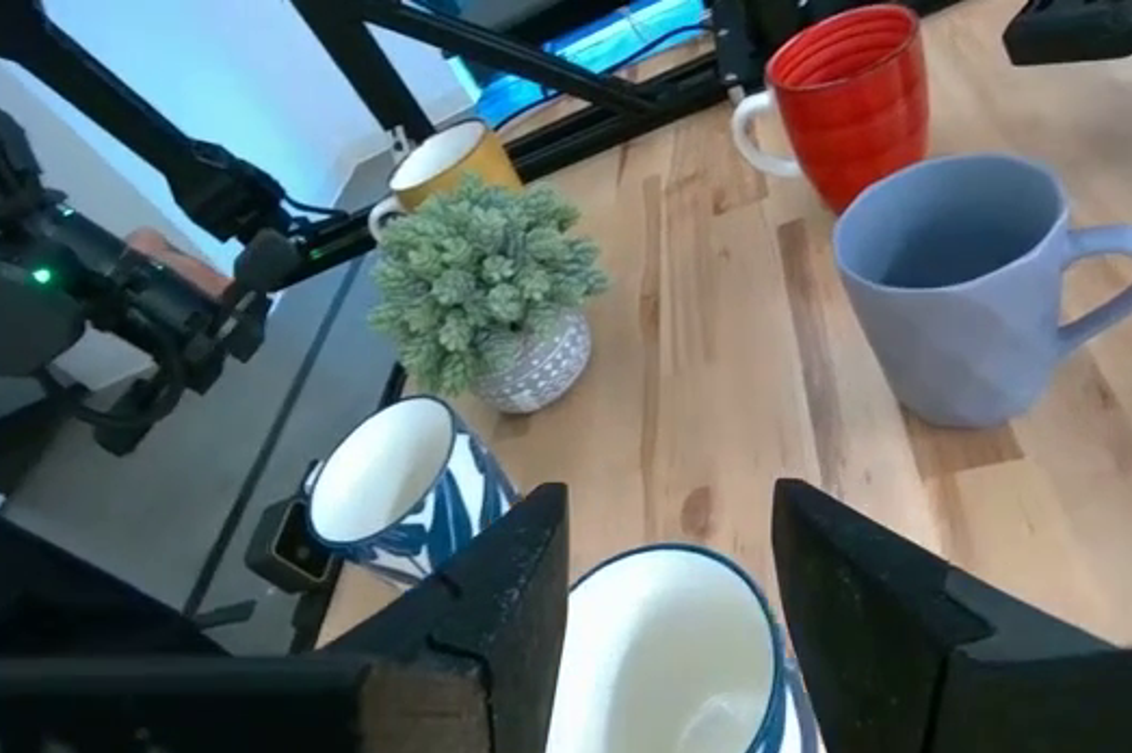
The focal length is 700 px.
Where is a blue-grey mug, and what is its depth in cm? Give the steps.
Position in the image: (957, 239)
Opposite edges: (896, 174), (1063, 358)
Size in pixels = sqrt((1063 - 896)^2 + (358 - 174)^2) = 248 px
Actual size ≈ 10.9 cm
Depth = focal length * actual size / size in pixels = 700 * 10.9 / 248 = 30.8 cm
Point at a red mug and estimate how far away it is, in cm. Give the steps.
Position in the image: (851, 89)
Opposite edges: (754, 165), (923, 55)
Size in pixels = sqrt((923 - 754)^2 + (165 - 55)^2) = 202 px
Actual size ≈ 11.7 cm
Depth = focal length * actual size / size in pixels = 700 * 11.7 / 202 = 40.5 cm
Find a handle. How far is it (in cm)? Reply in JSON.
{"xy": [780, 165], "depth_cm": 46.0}
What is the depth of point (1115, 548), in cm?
27.0
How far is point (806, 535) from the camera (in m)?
0.088
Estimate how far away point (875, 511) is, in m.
0.324
